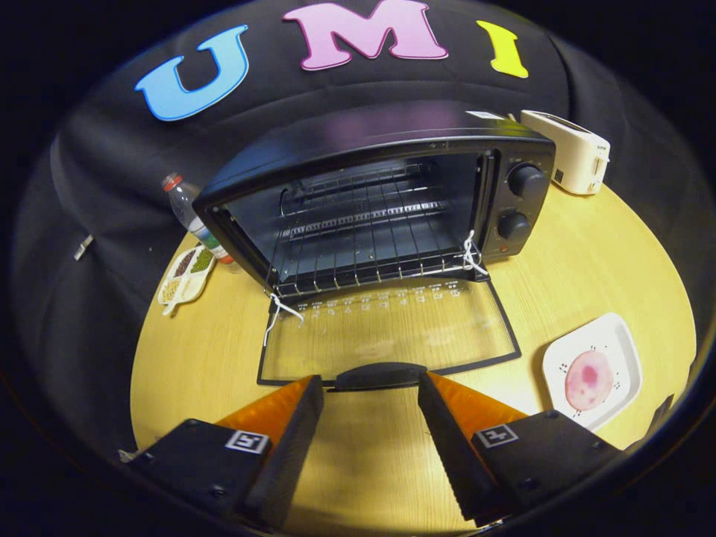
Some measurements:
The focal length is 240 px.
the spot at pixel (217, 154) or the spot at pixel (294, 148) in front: The spot at pixel (294, 148).
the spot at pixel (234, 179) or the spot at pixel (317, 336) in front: The spot at pixel (234, 179).
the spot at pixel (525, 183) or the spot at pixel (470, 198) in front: The spot at pixel (525, 183).
